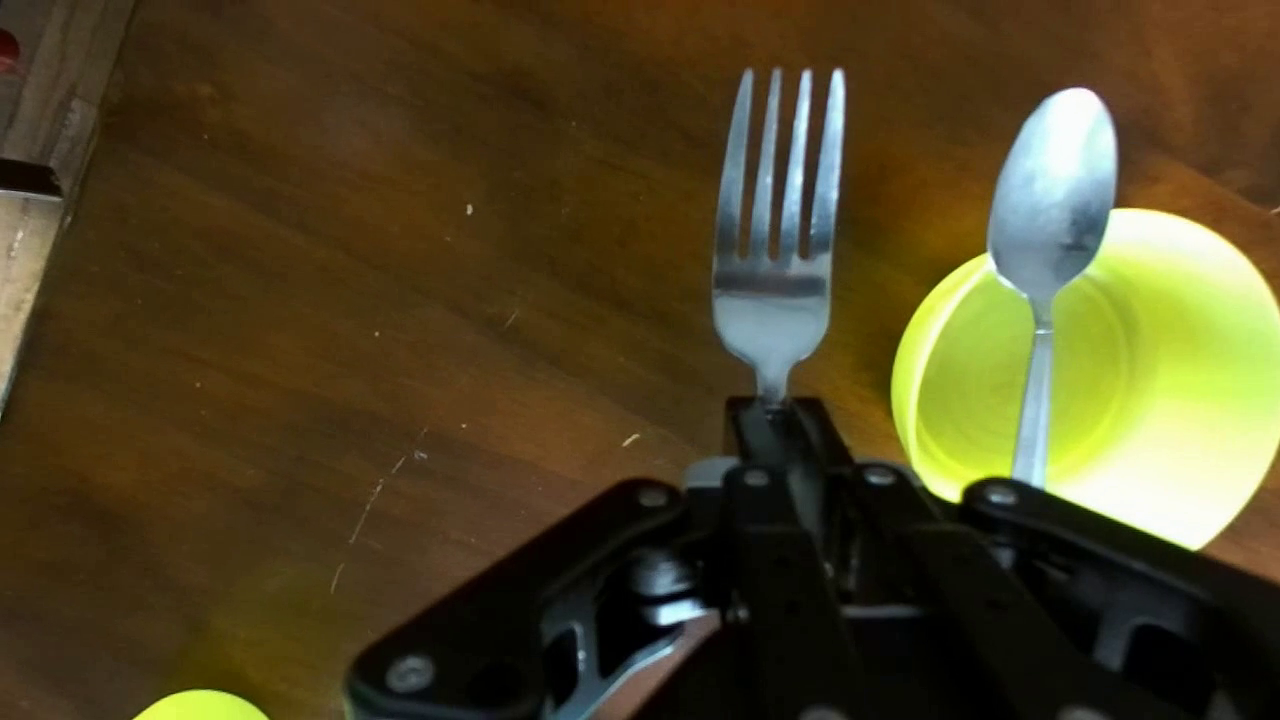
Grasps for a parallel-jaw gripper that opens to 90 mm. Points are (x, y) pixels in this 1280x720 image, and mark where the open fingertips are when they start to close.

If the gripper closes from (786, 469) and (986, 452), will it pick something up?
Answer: No

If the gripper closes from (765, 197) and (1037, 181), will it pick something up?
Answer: No

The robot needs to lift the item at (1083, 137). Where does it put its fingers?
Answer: [[890, 283], [1070, 293]]

